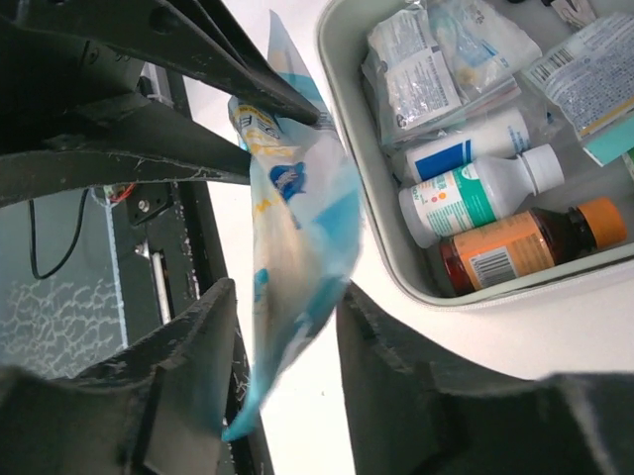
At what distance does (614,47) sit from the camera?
0.275 m

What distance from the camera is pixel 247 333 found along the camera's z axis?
411 millimetres

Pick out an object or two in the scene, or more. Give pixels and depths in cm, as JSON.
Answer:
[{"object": "orange-labelled brown bottle", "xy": [525, 242], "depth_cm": 26.2}, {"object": "white bottle", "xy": [471, 193], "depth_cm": 28.3}]

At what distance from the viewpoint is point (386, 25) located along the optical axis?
345 millimetres

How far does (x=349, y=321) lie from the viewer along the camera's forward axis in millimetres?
109

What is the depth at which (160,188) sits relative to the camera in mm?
491

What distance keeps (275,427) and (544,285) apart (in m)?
0.258

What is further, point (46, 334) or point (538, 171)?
point (46, 334)

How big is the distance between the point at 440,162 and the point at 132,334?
38.2 cm

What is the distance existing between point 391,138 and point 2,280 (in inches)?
25.90

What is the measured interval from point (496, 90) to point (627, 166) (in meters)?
0.094

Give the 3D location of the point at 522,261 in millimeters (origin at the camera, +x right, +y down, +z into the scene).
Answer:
(123, 15, 263)

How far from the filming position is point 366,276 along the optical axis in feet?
1.187

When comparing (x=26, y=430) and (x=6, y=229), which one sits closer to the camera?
(x=26, y=430)

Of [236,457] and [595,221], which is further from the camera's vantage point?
[236,457]

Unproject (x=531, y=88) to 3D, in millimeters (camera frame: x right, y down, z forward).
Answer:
(152, -106, 311)

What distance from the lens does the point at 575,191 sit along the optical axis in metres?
0.292

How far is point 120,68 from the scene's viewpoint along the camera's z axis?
0.167 m
